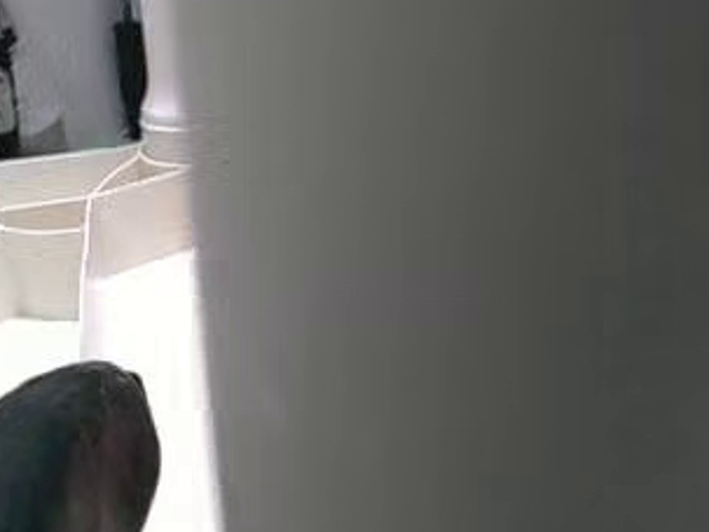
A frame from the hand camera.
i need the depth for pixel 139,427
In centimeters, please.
The depth is 9.2 centimeters.
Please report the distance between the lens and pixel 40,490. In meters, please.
About 0.069 meters from the camera.
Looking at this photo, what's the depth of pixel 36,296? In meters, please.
Somewhere near 0.329 meters.
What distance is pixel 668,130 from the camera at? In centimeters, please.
Approximately 6.4 centimeters.
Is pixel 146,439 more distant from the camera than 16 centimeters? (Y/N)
N
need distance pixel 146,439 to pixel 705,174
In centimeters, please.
Somewhere around 5.9 centimeters.
